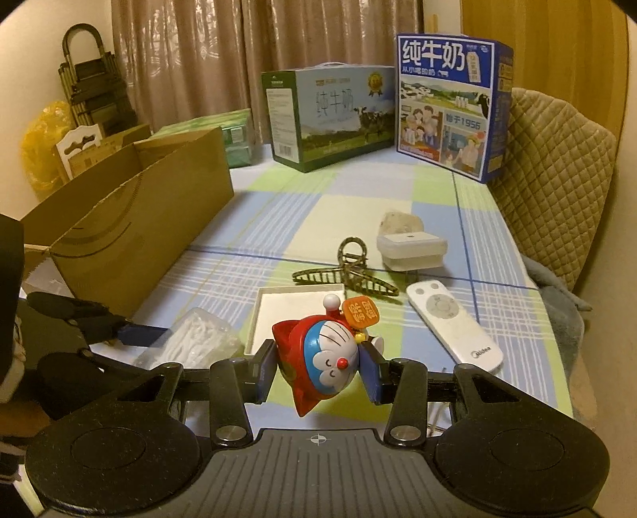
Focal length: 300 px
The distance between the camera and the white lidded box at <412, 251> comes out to 267 millimeters.
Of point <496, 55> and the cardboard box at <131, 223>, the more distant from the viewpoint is point <496, 55>.
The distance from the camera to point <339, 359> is 125 millimeters.
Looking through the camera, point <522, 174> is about 527 millimeters away.
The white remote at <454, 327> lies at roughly 238 millimeters from the camera.
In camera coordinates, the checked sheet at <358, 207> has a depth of 436 millimeters.
